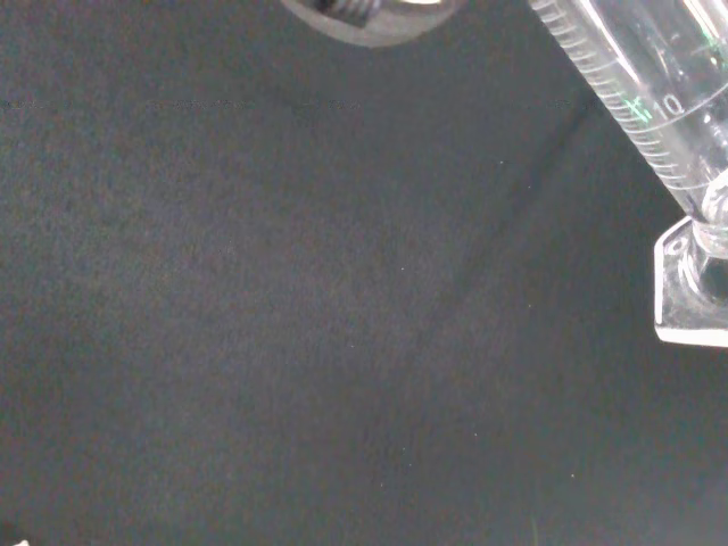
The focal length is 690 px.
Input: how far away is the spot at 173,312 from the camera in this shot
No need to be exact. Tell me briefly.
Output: The spot at 173,312 lies at roughly 299 mm from the camera.
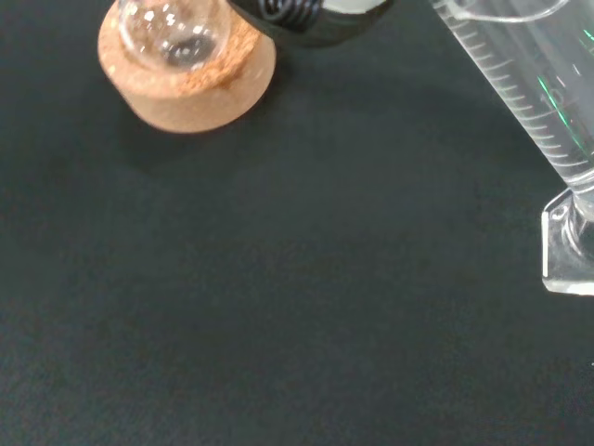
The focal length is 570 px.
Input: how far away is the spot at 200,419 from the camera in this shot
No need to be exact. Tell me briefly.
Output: The spot at 200,419 lies at roughly 221 mm from the camera.
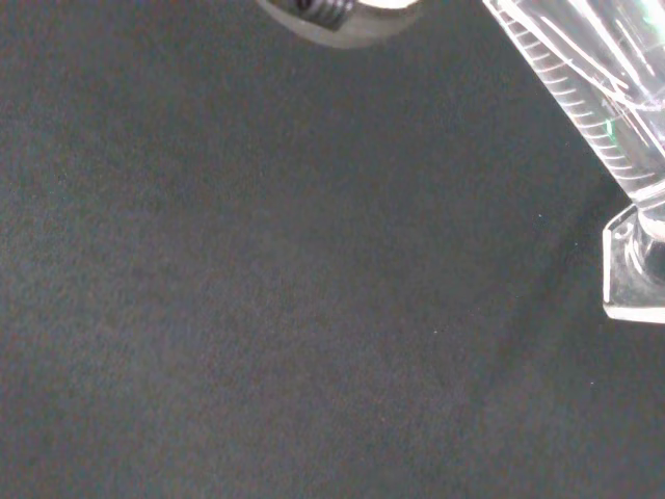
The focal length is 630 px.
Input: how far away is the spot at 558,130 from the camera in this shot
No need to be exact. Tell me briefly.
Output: The spot at 558,130 lies at roughly 264 mm from the camera.
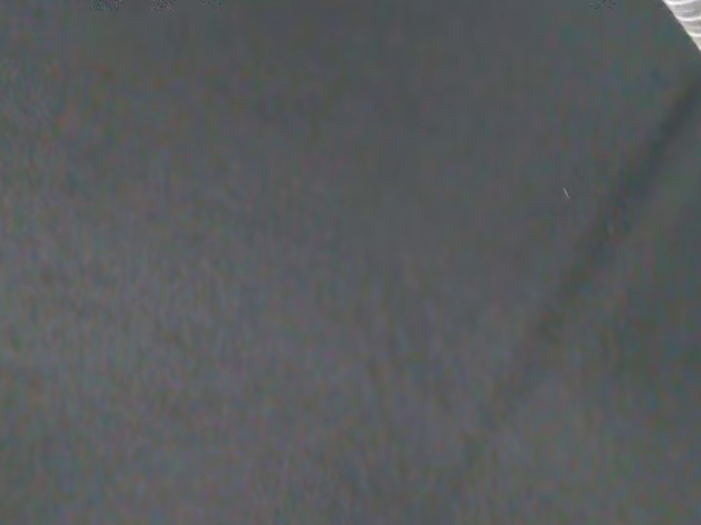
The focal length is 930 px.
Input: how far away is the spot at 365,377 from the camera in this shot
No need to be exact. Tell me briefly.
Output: The spot at 365,377 lies at roughly 314 mm from the camera.
